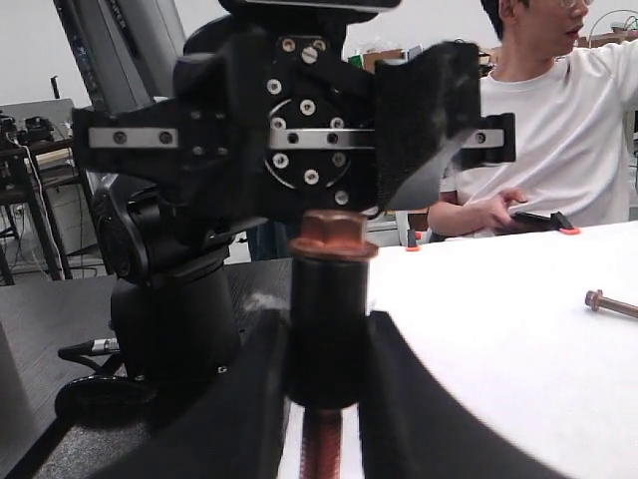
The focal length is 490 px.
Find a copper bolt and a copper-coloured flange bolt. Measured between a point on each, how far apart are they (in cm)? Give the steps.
Copper bolt: pixel (322, 424), depth ≈ 11.1 cm
Copper-coloured flange bolt: pixel (333, 235), depth ≈ 10.7 cm
Difference across the image ≈ 4.3 cm
Depth difference = 11.1 - 10.7 = 0.4 cm
Total distance = √(difference across the image² + depth difference²) = √(4.3² + 0.4²) = 4.3 cm
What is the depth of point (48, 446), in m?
0.35
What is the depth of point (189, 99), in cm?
17.8
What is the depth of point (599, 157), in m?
0.86
